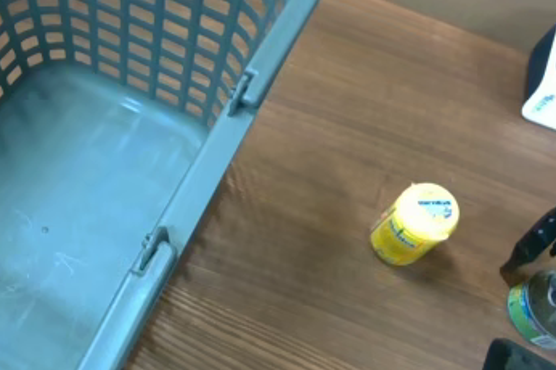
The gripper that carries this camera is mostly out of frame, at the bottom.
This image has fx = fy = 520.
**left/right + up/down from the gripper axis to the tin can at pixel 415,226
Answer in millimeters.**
right: 178 millimeters / down: 172 millimeters

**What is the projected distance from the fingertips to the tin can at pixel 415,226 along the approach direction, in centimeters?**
about 34 centimeters

